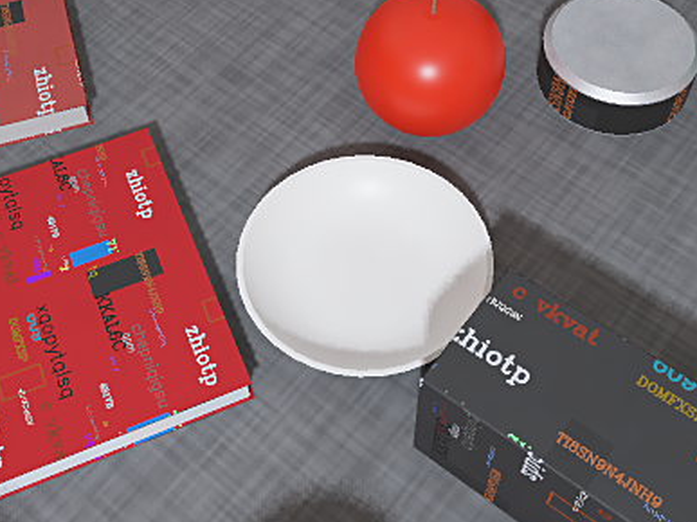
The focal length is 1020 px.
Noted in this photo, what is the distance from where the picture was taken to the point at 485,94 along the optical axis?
524 mm

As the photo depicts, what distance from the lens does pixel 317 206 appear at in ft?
1.739

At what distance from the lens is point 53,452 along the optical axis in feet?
1.498

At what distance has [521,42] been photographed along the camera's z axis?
0.601 metres

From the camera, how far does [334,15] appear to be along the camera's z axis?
0.615m

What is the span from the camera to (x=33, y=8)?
23.55 inches
